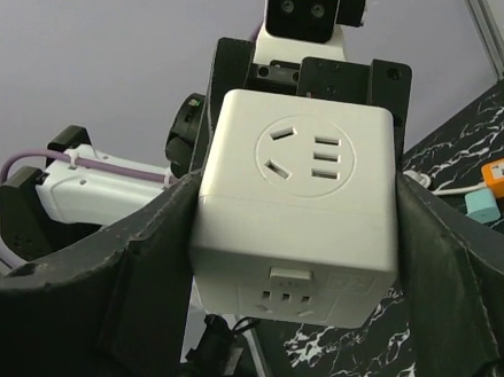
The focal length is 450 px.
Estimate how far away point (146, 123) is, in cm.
80.0
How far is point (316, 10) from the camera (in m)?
0.267
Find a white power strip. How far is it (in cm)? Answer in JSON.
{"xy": [293, 244], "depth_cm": 12.1}
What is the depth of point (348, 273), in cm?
12.2
